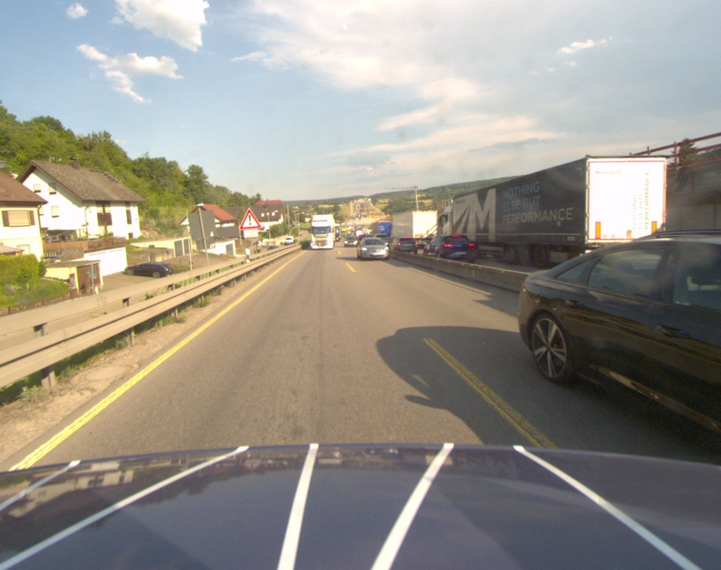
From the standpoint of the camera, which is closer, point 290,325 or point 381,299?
point 290,325

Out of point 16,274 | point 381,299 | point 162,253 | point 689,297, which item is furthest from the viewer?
point 162,253

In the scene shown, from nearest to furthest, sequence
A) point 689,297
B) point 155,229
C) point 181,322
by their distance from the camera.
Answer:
point 689,297, point 181,322, point 155,229

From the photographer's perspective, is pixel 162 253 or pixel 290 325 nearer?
pixel 290 325

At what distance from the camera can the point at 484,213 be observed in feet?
73.1

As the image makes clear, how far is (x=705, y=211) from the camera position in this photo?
19.4 metres

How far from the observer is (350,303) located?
33.0ft

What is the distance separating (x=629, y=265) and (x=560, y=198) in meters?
12.7

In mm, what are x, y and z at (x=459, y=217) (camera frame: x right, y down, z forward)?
(6111, -4392, 25957)

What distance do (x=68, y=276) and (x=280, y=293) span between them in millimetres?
25026

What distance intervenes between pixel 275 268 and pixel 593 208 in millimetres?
15078

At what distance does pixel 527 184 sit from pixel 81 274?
3076 cm

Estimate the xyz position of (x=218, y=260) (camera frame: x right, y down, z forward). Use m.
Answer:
(-19.76, -3.35, 52.45)

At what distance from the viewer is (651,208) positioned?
45.4ft

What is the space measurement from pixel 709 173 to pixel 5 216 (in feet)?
137

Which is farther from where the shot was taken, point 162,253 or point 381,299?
point 162,253

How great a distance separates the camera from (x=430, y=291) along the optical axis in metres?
11.7

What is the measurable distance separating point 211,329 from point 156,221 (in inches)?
3087

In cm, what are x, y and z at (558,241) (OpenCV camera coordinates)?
(718, -169, 1565)

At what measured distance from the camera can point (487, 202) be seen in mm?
21831

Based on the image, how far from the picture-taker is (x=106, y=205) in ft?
157

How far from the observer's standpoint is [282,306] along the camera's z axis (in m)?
9.88

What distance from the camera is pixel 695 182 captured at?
18369mm
